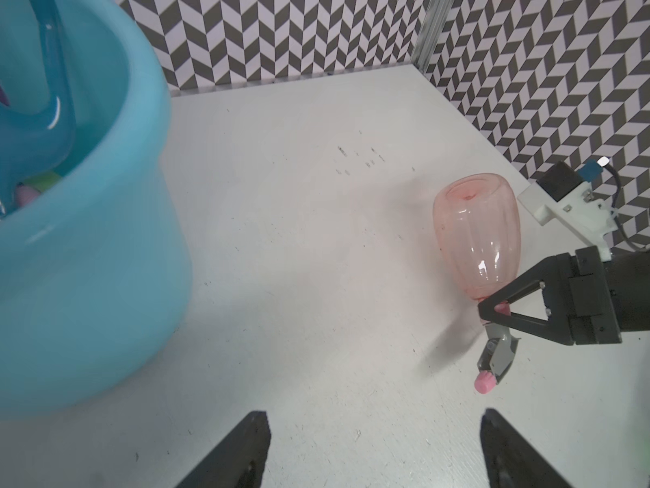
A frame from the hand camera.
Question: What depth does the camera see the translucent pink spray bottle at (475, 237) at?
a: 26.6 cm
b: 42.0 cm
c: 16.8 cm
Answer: a

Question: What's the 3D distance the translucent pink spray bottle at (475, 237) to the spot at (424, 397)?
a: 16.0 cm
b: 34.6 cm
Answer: a

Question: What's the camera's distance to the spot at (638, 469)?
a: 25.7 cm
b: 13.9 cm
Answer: a

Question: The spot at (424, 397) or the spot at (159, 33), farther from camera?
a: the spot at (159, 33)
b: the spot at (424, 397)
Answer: a

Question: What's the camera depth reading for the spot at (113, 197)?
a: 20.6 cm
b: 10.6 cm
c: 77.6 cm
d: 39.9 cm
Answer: b

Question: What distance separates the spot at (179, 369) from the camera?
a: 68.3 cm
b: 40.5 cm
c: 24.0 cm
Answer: c

